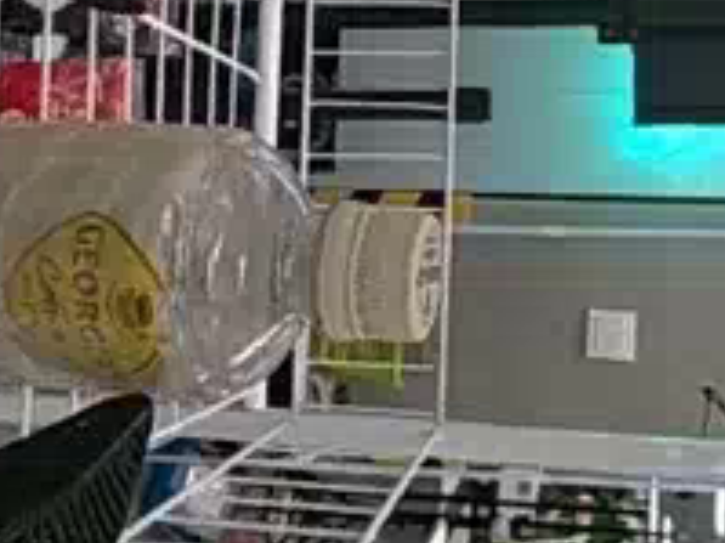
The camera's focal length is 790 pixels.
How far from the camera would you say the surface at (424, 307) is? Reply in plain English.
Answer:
The camera sees the surface at (424, 307) at a depth of 17.7 centimeters.
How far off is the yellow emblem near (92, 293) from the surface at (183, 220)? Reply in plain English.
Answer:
The Euclidean distance from the surface at (183, 220) to the yellow emblem near (92, 293) measures 2.2 centimeters.
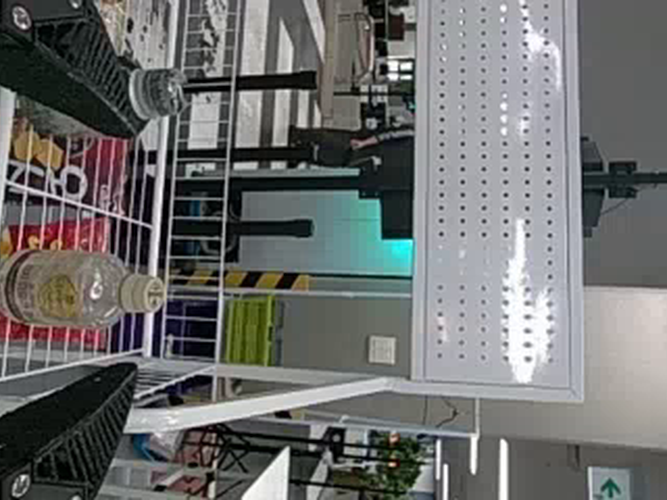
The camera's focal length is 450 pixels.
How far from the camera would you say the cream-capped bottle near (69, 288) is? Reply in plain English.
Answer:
The camera sees the cream-capped bottle near (69, 288) at a depth of 33.4 centimeters.
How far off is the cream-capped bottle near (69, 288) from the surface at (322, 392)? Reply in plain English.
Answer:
The Euclidean distance from the surface at (322, 392) to the cream-capped bottle near (69, 288) measures 24.9 centimeters.
